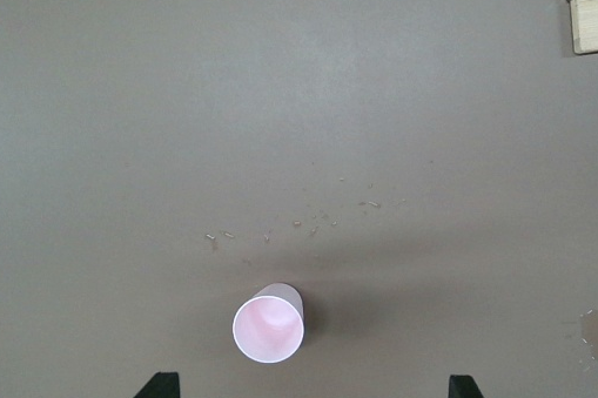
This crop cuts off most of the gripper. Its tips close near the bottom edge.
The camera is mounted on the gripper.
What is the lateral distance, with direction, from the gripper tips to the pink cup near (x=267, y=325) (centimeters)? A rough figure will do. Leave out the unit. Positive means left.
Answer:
9
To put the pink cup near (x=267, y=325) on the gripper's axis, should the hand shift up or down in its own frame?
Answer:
down
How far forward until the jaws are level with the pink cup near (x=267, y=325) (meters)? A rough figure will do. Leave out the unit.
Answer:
0.39
